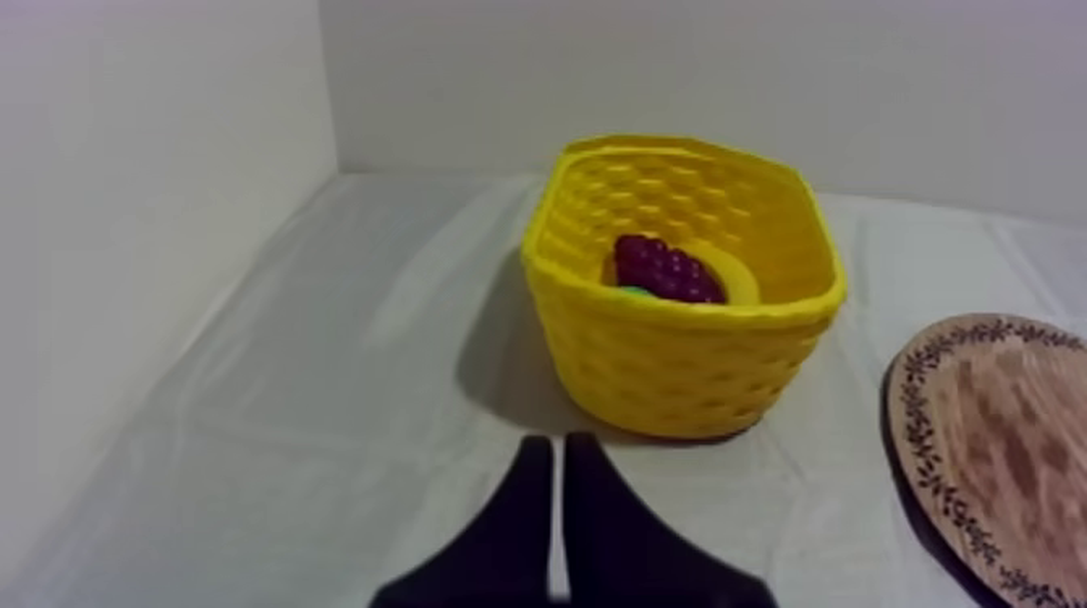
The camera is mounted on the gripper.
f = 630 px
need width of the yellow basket Approximately 168 mm.
